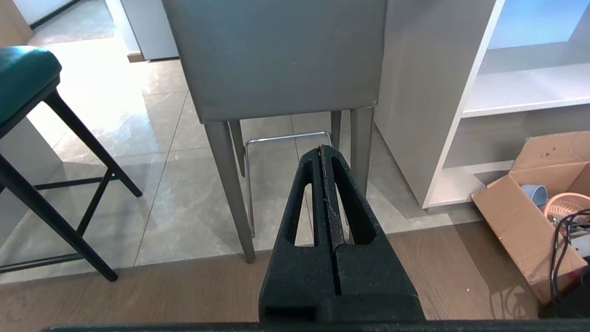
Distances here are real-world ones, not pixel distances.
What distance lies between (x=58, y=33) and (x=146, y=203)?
264.4 cm

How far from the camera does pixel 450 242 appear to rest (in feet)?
3.115

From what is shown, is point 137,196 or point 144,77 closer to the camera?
point 137,196

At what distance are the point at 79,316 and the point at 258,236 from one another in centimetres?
55.9

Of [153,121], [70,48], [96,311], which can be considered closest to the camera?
[96,311]

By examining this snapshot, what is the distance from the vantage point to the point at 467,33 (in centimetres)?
61.6

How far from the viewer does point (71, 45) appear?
2.478 m

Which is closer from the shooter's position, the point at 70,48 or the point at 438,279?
the point at 438,279

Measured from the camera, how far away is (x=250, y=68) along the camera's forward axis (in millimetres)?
535

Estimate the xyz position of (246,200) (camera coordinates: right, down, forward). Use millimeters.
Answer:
(-188, 124, 1131)

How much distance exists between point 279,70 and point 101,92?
1.785m

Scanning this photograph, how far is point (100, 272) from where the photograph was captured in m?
0.883

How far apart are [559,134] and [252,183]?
3.252 ft

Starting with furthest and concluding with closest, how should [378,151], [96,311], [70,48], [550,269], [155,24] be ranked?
[70,48] → [155,24] → [378,151] → [96,311] → [550,269]

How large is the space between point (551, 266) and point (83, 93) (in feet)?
7.789

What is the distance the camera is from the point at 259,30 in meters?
0.493

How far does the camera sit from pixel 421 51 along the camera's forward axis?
816mm

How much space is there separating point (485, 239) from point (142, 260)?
1123mm

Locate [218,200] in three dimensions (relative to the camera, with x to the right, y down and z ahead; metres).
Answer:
(-0.300, 0.127, 1.141)

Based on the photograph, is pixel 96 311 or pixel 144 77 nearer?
pixel 96 311

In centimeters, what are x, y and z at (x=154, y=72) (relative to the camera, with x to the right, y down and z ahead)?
(-96.6, -65.0, 200.6)

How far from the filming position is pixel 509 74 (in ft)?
2.691

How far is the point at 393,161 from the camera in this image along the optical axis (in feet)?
4.064
